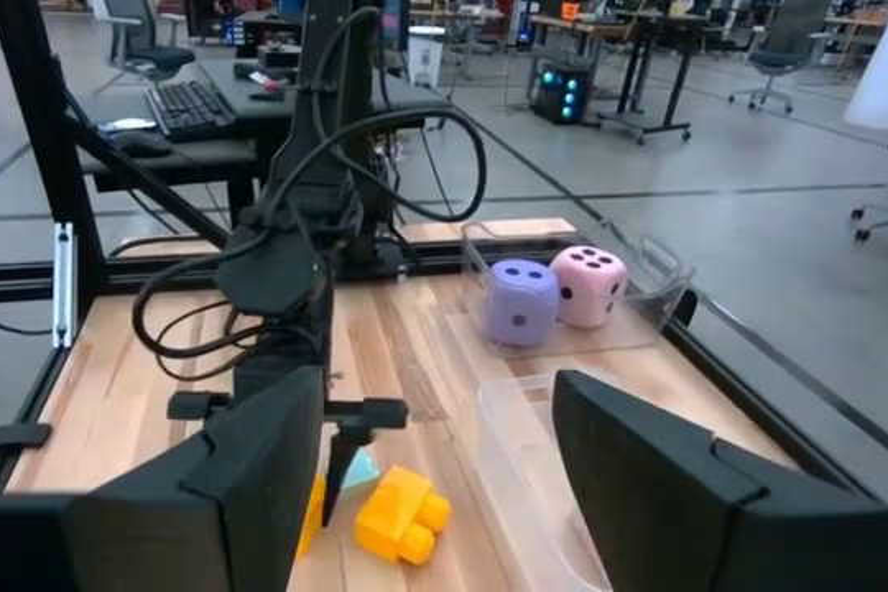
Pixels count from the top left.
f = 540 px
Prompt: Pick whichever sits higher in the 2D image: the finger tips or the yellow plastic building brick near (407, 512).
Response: The finger tips.

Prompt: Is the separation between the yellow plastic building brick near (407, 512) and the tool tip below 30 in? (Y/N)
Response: Y.

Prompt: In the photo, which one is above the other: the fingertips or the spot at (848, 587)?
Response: The fingertips.

